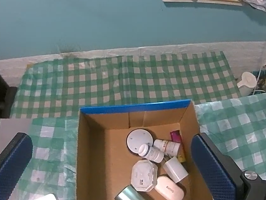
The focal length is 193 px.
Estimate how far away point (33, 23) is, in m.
0.854
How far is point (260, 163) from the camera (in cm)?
33.9
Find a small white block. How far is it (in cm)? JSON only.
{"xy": [175, 169], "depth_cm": 33.4}
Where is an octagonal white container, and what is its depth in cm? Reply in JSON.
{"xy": [144, 176], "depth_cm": 34.6}
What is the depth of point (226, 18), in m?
0.810
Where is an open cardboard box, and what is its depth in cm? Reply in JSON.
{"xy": [90, 184], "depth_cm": 37.3}
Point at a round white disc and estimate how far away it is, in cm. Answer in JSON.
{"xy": [140, 139], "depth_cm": 40.0}
